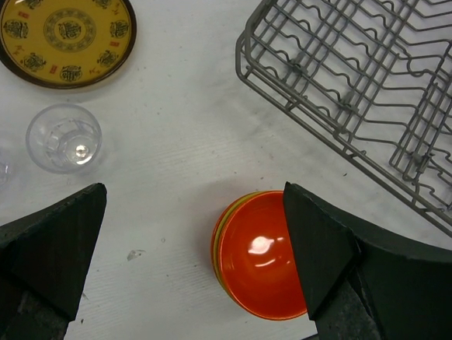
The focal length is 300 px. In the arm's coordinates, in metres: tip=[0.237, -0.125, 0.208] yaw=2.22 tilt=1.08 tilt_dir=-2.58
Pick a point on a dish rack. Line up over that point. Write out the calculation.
Dish rack: at (344, 46)
Where the gripper would land: (170, 217)
Gap right in the image ≈ 0.229 m
Gap up in the image ≈ 0.229 m
Image right, in the arm's axes = (cos(yaw), sin(yaw)) = (cos(2.22), sin(2.22)) = (-0.605, 0.797)
Image up, in the arm's axes = (-sin(yaw), cos(yaw)) = (-0.797, -0.605)
Move = gap right × image right + gap up × image up = 0.229 × (-0.605, 0.797) + 0.229 × (-0.797, -0.605) = (-0.321, 0.044) m
New position = tip + move = (0.237, -0.125) + (-0.321, 0.044) = (-0.084, -0.081) m
Length of the move = √((-0.321)² + 0.044²) = 0.324 m
Already lined up (within 0.02 m)? 0.324 ≥ 0.02, so no
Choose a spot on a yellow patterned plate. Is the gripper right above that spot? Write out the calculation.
Yellow patterned plate: at (62, 22)
Where the gripper would land: (170, 217)
Gap right in the image ≈ -0.128 m
Gap up in the image ≈ 0.212 m
Image right, in the arm's axes = (cos(yaw), sin(yaw)) = (cos(2.22), sin(2.22)) = (-0.605, 0.797)
Image up, in the arm's axes = (-sin(yaw), cos(yaw)) = (-0.797, -0.605)
Move = gap right × image right + gap up × image up = -0.128 × (-0.605, 0.797) + 0.212 × (-0.797, -0.605) = (-0.092, -0.230) m
New position = tip + move = (0.237, -0.125) + (-0.092, -0.230) = (0.145, -0.355) m
Length of the move = √((-0.092)² + (-0.230)²) = 0.248 m
Lined up (within 0.02 m)? 0.248 ≥ 0.02, so no
